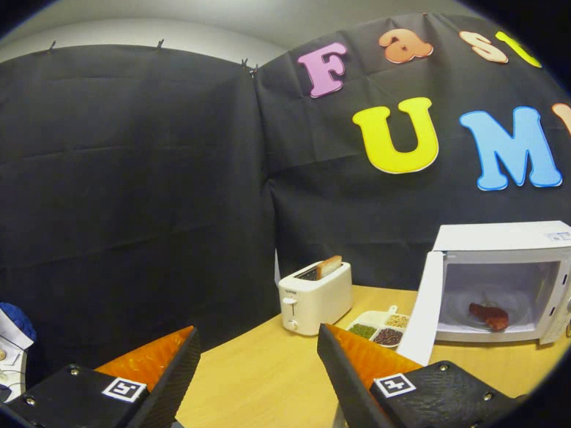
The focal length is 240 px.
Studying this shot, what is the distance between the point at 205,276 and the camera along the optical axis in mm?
773

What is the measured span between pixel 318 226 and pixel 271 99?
2.389ft

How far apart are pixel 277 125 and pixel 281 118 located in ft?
0.14

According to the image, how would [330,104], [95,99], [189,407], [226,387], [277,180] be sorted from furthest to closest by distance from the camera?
[277,180] > [330,104] > [95,99] > [226,387] > [189,407]

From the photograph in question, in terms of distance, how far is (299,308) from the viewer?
48.8 centimetres

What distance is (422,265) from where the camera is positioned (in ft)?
2.28

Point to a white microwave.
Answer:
(522, 254)

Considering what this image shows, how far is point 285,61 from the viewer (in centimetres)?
99.5

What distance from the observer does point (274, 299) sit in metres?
0.97

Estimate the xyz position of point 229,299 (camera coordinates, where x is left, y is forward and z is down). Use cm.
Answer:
(20.5, 82.3, 36.6)

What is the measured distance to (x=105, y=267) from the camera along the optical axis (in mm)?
547

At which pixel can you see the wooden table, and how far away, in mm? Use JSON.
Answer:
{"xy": [267, 395], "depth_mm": 310}

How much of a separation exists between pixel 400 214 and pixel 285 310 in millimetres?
524

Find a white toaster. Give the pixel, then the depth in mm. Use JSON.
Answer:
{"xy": [315, 297], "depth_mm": 481}

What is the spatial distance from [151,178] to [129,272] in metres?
0.35

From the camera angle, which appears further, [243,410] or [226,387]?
[226,387]

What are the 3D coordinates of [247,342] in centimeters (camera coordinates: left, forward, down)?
(8.9, 52.1, 37.1)

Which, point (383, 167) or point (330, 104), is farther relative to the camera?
point (330, 104)

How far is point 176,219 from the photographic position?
2.395 feet

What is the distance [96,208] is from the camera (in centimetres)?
55.1
